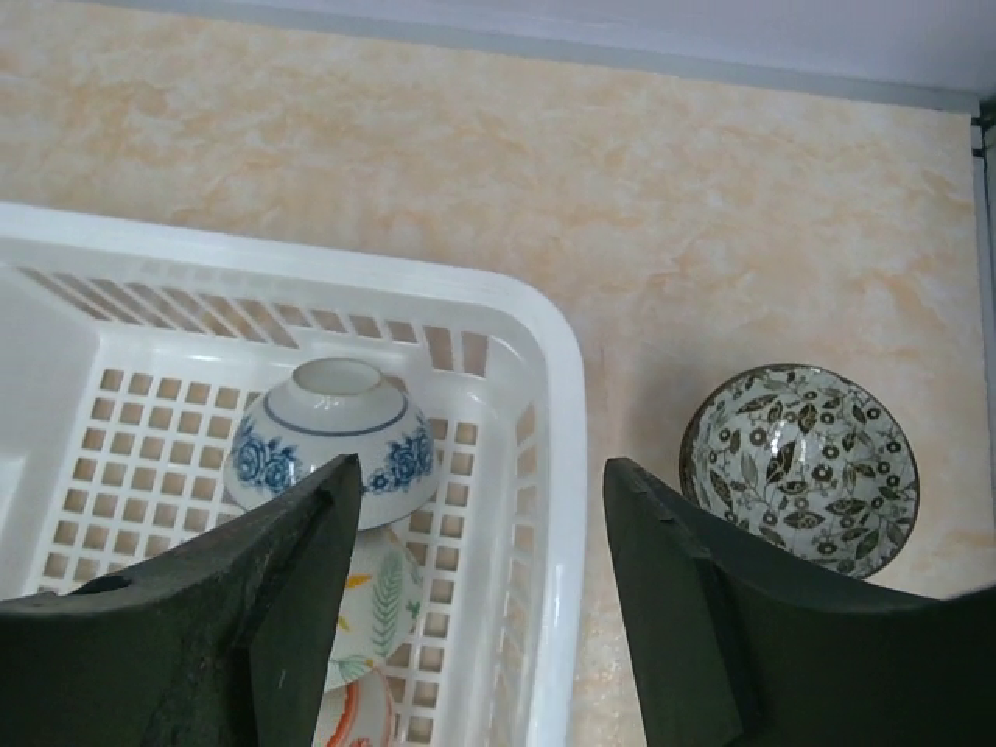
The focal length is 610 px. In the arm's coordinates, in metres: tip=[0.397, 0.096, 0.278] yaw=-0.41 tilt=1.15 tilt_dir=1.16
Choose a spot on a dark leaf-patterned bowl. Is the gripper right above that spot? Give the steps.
Dark leaf-patterned bowl: at (794, 455)
Where the gripper would land: (483, 518)
Gap right in the image ≈ 0.190 m
Gap up in the image ≈ 0.036 m
Image right, in the arm's axes = (cos(yaw), sin(yaw)) = (cos(-0.41), sin(-0.41)) = (0.917, -0.399)
Image up, in the arm's axes = (-sin(yaw), cos(yaw)) = (0.399, 0.917)
Move = gap right × image right + gap up × image up = 0.190 × (0.917, -0.399) + 0.036 × (0.399, 0.917) = (0.189, -0.043) m
New position = tip + move = (0.397, 0.096) + (0.189, -0.043) = (0.586, 0.053) m
Length of the move = √(0.189² + (-0.043)²) = 0.194 m
Lined up (within 0.02 m)? 0.194 ≥ 0.02, so no
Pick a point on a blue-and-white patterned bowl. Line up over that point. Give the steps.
Blue-and-white patterned bowl: at (336, 405)
Where the gripper would land: (483, 518)
Gap right in the image ≈ -0.073 m
Gap up in the image ≈ 0.048 m
Image right, in the arm's axes = (cos(yaw), sin(yaw)) = (cos(-0.41), sin(-0.41)) = (0.917, -0.399)
Image up, in the arm's axes = (-sin(yaw), cos(yaw)) = (0.399, 0.917)
Move = gap right × image right + gap up × image up = -0.073 × (0.917, -0.399) + 0.048 × (0.399, 0.917) = (-0.048, 0.073) m
New position = tip + move = (0.397, 0.096) + (-0.048, 0.073) = (0.349, 0.169) m
Length of the move = √((-0.048)² + 0.073²) = 0.087 m
Lined up already (within 0.02 m)? 0.087 ≥ 0.02, so no
